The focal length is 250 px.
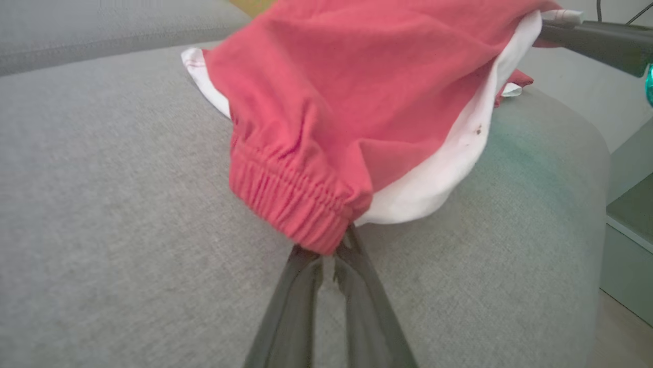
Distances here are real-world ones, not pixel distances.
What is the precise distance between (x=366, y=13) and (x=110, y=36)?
44.2 cm

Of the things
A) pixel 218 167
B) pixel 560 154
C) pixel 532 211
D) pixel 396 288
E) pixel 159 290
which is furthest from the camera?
pixel 560 154

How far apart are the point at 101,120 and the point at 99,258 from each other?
0.362 ft

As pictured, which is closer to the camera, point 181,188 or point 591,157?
point 181,188

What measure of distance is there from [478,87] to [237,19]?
1.780ft

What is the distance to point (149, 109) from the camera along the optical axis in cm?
18.3

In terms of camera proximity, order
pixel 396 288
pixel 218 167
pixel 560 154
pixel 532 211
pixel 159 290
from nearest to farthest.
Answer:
pixel 159 290
pixel 396 288
pixel 218 167
pixel 532 211
pixel 560 154

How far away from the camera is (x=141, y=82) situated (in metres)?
0.21

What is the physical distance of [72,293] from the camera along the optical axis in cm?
9.6

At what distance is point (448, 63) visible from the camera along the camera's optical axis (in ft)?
0.49

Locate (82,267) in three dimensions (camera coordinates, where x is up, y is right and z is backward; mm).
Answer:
(-36, -105, -103)

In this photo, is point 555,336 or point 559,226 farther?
point 559,226

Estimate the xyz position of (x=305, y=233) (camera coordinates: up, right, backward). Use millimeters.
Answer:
(-16, -7, -80)

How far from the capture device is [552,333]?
0.14 meters

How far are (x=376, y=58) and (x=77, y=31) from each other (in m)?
0.47

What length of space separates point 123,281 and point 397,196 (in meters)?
0.13

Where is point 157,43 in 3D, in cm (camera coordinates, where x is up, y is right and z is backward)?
(23.3, -27.9, -41.5)

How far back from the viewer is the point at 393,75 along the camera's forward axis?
0.463ft

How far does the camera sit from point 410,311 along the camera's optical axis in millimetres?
124

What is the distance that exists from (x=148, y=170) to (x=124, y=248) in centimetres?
5.0

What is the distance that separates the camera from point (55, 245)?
0.11 metres

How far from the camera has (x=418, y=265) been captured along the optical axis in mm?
142
